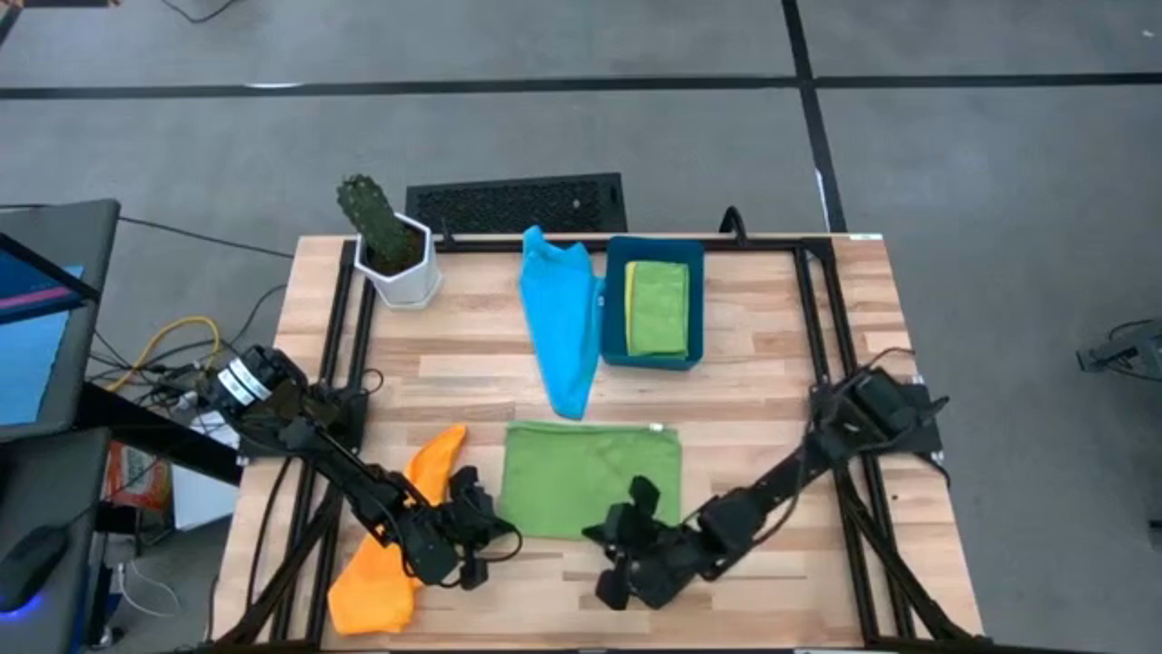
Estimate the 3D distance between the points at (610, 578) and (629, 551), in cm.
5.7
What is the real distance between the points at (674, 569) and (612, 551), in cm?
10.3
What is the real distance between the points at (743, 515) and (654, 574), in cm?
13.3
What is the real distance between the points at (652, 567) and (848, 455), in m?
0.27
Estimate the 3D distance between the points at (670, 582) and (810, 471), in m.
0.21
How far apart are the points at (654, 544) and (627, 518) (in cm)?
5.2
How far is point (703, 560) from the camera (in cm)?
73.7
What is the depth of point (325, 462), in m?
0.70
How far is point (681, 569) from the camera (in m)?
0.70
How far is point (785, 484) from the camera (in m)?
0.69
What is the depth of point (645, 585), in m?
0.72
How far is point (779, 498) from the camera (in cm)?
69.4
